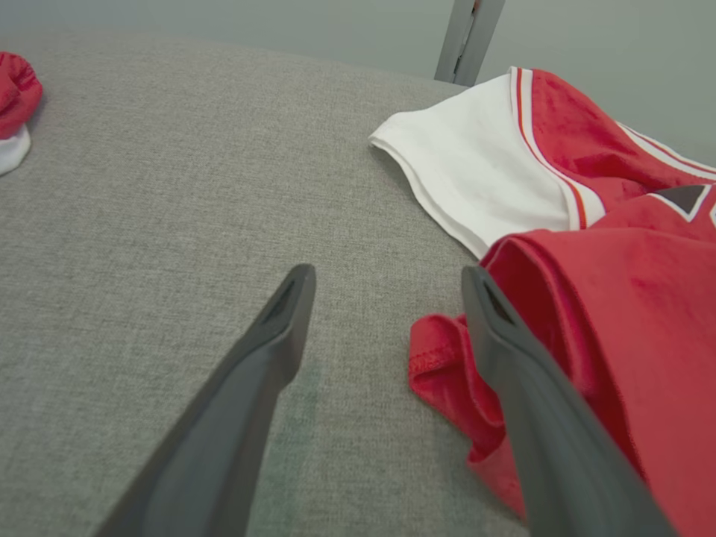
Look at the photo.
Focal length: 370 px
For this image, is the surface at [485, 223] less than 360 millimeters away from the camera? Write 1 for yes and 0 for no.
1
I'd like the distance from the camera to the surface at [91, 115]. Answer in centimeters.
The camera sees the surface at [91, 115] at a depth of 21.1 centimeters.
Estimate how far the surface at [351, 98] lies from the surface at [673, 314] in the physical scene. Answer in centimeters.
The surface at [673, 314] and the surface at [351, 98] sit about 23.8 centimeters from each other.
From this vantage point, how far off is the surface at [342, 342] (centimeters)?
From where the picture was taken, the surface at [342, 342] is about 14.1 centimeters away.
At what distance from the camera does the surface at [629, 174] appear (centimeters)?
The surface at [629, 174] sits 22.2 centimeters from the camera.
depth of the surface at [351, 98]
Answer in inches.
The z-distance from the camera to the surface at [351, 98] is 10.6 inches.
